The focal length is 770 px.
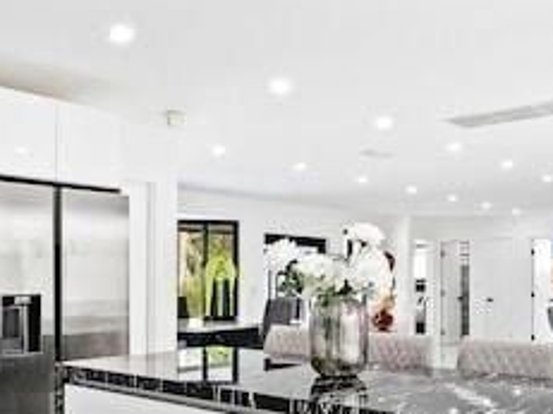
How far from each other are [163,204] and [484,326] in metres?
10.3

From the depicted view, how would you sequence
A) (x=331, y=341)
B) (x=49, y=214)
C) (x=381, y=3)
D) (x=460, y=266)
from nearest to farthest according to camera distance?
(x=331, y=341), (x=381, y=3), (x=49, y=214), (x=460, y=266)

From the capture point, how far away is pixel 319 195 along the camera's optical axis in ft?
34.7

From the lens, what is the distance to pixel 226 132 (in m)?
6.27

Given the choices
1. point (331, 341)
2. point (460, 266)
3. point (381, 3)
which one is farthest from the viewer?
point (460, 266)

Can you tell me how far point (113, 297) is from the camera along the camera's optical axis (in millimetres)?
4478

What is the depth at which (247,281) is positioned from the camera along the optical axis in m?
10.9

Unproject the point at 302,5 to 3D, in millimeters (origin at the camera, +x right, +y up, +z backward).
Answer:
(110, 874, -3540)

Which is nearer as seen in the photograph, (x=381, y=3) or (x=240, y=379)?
(x=240, y=379)

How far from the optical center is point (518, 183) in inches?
373

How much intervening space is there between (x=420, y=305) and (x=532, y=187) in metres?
5.29

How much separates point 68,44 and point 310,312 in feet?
6.95

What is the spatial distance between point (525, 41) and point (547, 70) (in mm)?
600

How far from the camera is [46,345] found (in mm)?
4091

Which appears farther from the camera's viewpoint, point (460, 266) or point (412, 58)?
point (460, 266)

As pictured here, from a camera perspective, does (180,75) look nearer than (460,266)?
Yes

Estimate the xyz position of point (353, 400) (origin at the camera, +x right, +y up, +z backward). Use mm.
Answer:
(218, -559, -2178)

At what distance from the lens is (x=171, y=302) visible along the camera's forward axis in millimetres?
5249

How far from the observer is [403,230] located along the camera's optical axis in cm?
1362

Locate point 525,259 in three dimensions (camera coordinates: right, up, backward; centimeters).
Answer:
(440, -97, -1389)

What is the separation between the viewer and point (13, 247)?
3.99 metres

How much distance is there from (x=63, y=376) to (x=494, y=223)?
1218cm

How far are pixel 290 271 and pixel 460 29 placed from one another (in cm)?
177
